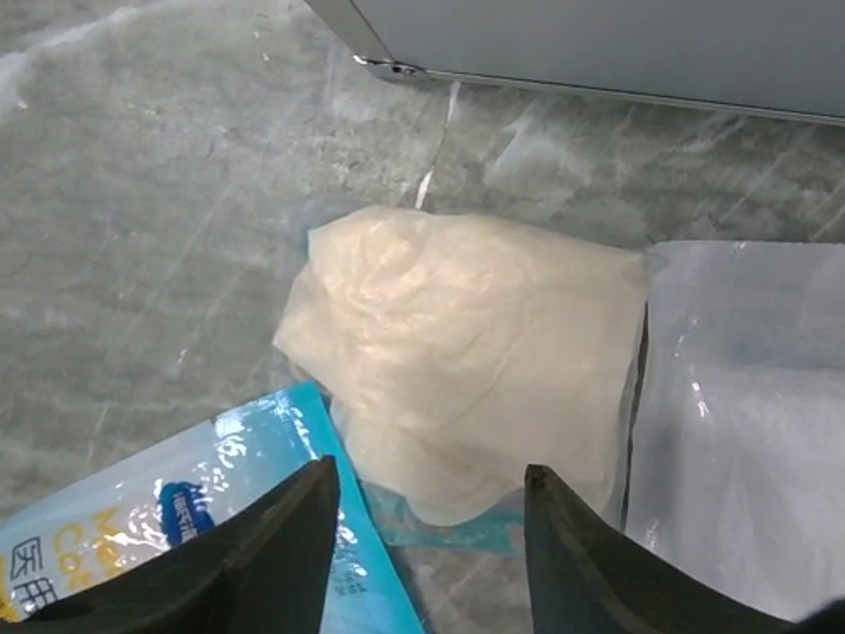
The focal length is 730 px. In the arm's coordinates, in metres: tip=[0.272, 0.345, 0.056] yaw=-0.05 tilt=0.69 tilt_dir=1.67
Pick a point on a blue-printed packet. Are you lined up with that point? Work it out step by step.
Blue-printed packet: pixel (155, 500)
Where the gripper would land if lowered vertically: (450, 436)
Error right in the picture ≈ -0.079 m
Error up in the picture ≈ -0.020 m
Picture right, in the arm's axes = (cos(yaw), sin(yaw)) = (cos(-0.05), sin(-0.05)) = (0.999, -0.050)
Picture up, in the arm's axes = (-sin(yaw), cos(yaw)) = (0.050, 0.999)
Move = error right * picture right + error up * picture up = -0.079 * (0.999, -0.050) + (-0.020) * (0.050, 0.999) = (-0.080, -0.016) m
Target = tip + move = (0.272, 0.345) + (-0.080, -0.016) = (0.192, 0.329) m
Distance to move = sqrt((-0.080)^2 + (-0.016)^2) = 0.082 m
Lined up (within 0.02 m)? 0.082 >= 0.02, so no
